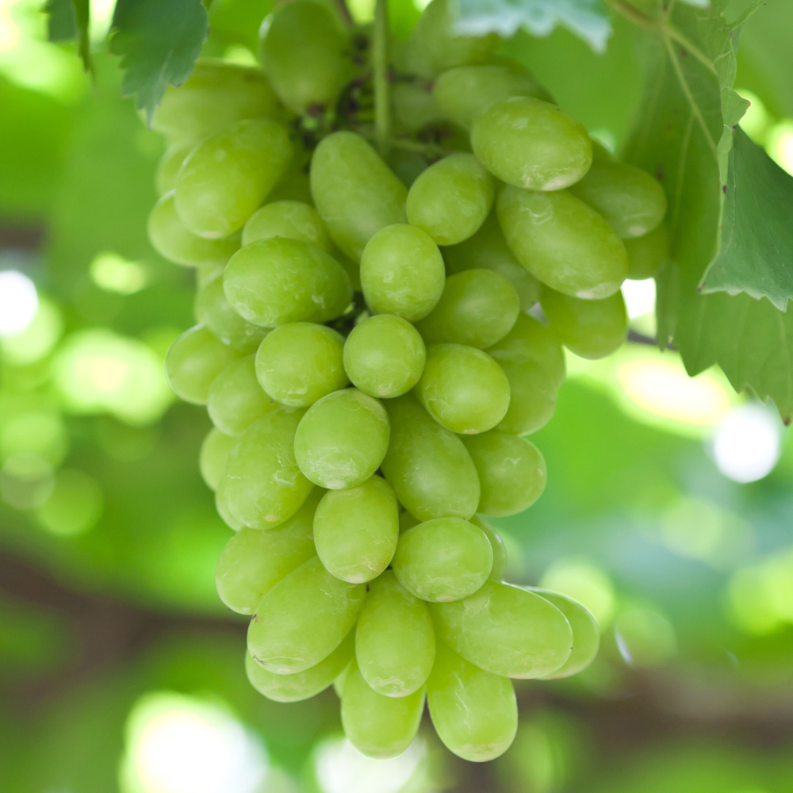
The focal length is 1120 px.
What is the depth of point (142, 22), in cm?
23.9
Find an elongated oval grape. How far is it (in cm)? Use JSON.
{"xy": [506, 630], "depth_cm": 21.4}
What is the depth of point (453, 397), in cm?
21.7
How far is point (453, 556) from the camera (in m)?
0.208
